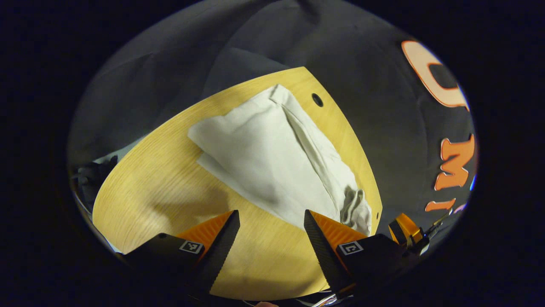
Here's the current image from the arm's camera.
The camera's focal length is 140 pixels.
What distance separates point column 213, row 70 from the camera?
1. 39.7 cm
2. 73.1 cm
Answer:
1. 39.7 cm
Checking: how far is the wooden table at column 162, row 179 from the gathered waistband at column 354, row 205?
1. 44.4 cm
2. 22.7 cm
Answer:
1. 44.4 cm
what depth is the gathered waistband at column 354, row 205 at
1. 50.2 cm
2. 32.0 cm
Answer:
2. 32.0 cm
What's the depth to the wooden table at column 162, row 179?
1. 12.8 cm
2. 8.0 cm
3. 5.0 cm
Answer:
1. 12.8 cm
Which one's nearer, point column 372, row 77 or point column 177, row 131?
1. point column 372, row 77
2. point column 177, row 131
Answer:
2. point column 177, row 131
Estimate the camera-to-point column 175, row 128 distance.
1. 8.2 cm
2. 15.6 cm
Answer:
2. 15.6 cm
